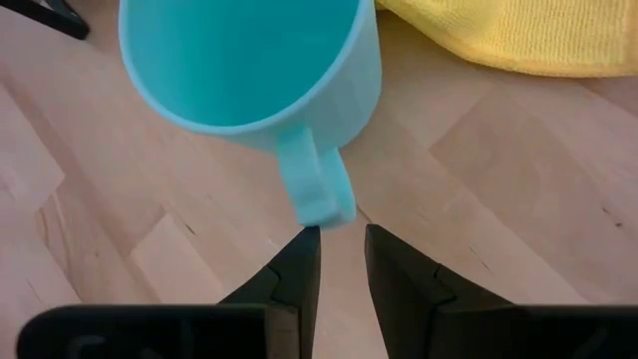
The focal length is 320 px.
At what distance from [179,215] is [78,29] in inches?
6.11

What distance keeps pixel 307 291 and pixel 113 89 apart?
229mm

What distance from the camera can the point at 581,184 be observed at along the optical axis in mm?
143

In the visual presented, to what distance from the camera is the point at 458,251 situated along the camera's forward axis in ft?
0.507

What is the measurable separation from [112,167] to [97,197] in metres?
0.024

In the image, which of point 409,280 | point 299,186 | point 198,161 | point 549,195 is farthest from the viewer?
point 198,161

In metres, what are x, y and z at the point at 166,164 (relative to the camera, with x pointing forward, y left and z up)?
(0.208, 0.099, 0.012)

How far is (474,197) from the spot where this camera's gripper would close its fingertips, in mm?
80

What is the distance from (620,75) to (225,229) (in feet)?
0.685

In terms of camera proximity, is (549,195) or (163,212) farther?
(163,212)

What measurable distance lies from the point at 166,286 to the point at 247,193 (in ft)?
0.263

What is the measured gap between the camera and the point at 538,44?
14.5cm

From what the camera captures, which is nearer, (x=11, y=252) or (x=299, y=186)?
(x=299, y=186)

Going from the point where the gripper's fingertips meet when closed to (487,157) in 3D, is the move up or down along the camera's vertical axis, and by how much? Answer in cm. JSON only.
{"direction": "up", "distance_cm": 3.1}

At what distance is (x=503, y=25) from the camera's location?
5.88 inches

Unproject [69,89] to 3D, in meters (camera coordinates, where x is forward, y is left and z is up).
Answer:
(0.235, 0.184, 0.068)

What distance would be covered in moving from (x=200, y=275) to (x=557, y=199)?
19.4 cm

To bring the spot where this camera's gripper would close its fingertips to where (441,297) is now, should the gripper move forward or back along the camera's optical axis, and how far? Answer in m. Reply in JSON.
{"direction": "back", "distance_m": 0.048}

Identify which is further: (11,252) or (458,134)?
(11,252)

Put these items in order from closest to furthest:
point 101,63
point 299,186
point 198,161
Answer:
1. point 299,186
2. point 198,161
3. point 101,63

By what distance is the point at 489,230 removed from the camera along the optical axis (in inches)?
5.97

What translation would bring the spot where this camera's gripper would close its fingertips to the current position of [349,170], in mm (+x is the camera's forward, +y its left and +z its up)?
(68, -6, 25)

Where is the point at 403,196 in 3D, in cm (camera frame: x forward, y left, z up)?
(16.8, -4.3, -0.8)

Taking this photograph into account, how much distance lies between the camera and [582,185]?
0.143 metres

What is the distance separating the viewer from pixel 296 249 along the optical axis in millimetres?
84

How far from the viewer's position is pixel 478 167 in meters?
0.156

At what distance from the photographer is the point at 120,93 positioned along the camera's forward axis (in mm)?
223
